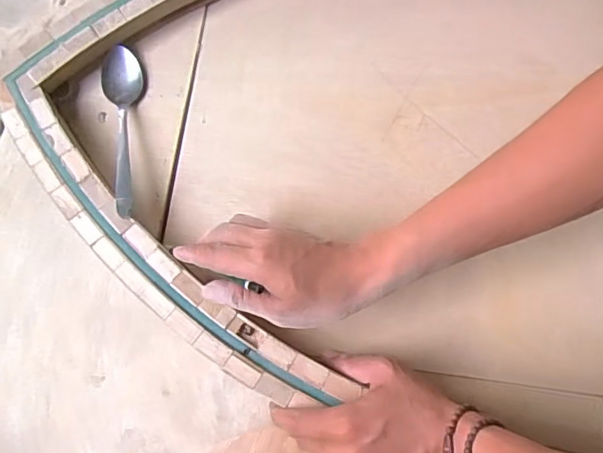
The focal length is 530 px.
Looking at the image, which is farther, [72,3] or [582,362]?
[72,3]

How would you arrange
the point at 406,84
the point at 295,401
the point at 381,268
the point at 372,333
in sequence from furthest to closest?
the point at 406,84, the point at 372,333, the point at 295,401, the point at 381,268

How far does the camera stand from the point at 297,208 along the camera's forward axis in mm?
496

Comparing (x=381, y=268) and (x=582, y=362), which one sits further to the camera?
(x=582, y=362)

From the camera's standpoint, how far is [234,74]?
52.9cm

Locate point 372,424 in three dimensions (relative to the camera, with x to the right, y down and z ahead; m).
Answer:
(0.052, 0.143, 0.383)

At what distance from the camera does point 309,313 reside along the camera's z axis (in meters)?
0.396

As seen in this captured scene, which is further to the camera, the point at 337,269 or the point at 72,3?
the point at 72,3

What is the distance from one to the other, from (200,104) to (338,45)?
0.151 m

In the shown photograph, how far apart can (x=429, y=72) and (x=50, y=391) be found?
1254mm

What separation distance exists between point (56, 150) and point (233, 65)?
0.187 m

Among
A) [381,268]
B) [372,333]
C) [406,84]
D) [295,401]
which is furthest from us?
[406,84]

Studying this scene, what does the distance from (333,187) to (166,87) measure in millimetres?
194

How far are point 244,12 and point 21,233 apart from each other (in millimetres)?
1157

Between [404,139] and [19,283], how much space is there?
1.261 meters

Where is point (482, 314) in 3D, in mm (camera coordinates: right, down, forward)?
(164, 79, 476)

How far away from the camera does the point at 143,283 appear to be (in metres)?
0.444

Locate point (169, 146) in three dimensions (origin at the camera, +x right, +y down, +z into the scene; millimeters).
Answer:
(-128, -78, 512)

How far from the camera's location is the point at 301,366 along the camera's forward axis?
1.416 feet

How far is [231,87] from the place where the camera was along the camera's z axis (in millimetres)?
528

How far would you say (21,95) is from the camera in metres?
0.486

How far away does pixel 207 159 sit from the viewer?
50.9 centimetres

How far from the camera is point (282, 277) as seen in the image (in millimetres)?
385
